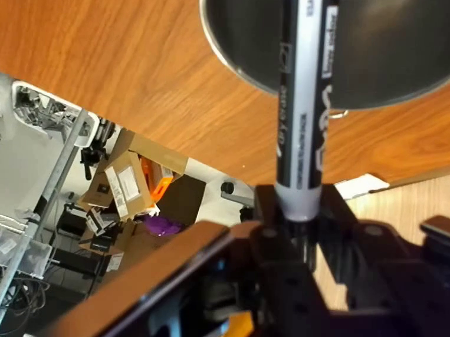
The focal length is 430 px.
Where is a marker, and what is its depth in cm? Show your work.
Pixel: (306, 103)
Endpoints: (280, 83), (331, 87)
Span in the image = sqrt((331 - 280)^2 + (87 - 83)^2) = 51 px
Physical span: about 1.6 cm
Depth = focal length * physical span / span in the image = 430 * 1.6 / 51 = 13.5 cm
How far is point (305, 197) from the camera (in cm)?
14.7
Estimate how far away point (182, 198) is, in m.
2.305
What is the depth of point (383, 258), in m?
0.109
